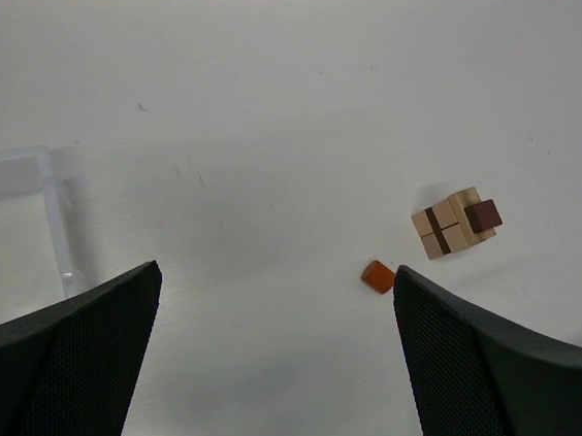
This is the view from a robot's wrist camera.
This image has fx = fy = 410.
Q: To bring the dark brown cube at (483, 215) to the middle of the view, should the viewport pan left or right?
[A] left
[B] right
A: [B]
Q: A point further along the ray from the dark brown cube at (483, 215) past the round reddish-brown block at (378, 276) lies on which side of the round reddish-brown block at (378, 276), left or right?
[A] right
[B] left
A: [B]
